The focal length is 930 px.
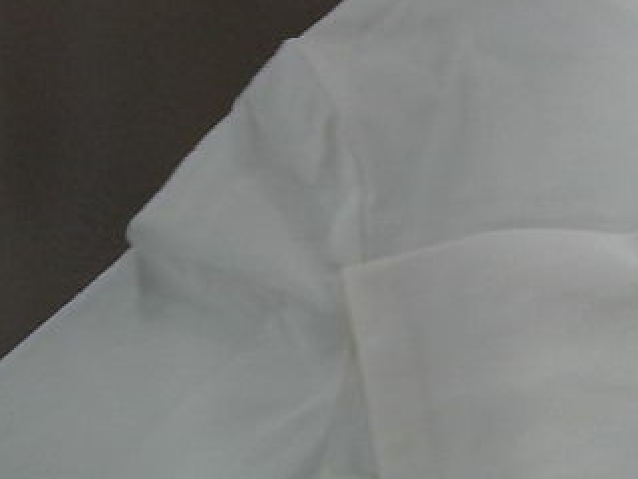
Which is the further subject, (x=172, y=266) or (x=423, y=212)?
(x=172, y=266)

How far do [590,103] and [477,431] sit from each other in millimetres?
122

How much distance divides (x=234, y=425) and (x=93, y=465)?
60 millimetres

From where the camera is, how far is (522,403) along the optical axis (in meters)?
0.31

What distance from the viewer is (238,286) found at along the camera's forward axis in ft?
1.18

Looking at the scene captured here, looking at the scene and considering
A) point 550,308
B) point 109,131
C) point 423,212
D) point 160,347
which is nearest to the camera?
point 550,308

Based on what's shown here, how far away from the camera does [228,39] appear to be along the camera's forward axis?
0.38 metres

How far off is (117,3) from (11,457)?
191 mm

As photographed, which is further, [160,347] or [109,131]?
[109,131]

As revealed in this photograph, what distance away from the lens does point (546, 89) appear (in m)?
0.33

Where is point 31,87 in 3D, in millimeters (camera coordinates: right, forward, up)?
(-122, 411, 65)

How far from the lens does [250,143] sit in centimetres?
36.7

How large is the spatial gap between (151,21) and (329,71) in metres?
0.09

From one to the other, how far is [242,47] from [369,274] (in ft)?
0.36

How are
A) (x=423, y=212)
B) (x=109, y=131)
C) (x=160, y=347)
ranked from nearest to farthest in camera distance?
1. (x=423, y=212)
2. (x=160, y=347)
3. (x=109, y=131)

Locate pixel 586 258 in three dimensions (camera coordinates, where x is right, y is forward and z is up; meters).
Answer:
(0.092, 0.315, -0.007)

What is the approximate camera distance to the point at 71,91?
403 mm

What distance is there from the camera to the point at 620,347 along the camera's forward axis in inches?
12.00

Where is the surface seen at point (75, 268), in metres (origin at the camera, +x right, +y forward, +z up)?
(-0.098, 0.386, -0.012)

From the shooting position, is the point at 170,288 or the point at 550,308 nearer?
the point at 550,308

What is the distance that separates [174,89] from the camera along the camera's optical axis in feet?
1.27

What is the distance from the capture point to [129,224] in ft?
1.25

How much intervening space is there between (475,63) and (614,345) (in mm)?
115
